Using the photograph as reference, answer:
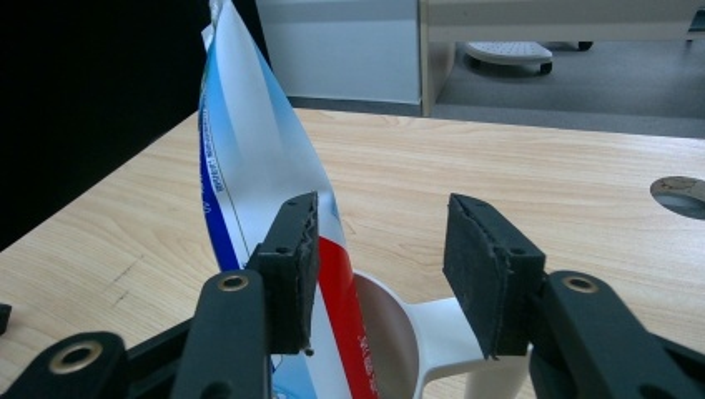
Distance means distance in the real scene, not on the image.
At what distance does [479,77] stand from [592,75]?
0.483 metres

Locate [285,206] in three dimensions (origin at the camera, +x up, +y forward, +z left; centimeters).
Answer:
(-0.2, 8.8, 1.6)

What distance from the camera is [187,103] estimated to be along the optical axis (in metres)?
1.507

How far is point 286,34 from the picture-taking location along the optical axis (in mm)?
1575

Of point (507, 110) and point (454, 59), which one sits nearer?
point (507, 110)

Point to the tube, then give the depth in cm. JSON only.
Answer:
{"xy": [251, 158], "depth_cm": 10.2}

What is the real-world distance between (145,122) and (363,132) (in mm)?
1274

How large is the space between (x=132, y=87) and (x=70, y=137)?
0.266m

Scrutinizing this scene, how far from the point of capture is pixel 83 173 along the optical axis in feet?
4.037

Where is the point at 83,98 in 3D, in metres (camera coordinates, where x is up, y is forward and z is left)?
(0.324, 1.157, 0.864)

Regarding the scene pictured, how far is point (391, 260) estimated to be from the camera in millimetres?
265

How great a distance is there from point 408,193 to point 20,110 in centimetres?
123.6

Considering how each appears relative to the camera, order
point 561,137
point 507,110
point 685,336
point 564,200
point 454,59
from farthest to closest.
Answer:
point 454,59 > point 507,110 > point 561,137 > point 564,200 > point 685,336

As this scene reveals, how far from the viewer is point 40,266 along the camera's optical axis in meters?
0.319

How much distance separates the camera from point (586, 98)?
1.472 meters

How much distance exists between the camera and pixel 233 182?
10.3 centimetres

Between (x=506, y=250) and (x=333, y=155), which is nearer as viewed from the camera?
(x=506, y=250)

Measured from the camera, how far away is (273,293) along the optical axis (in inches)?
2.80
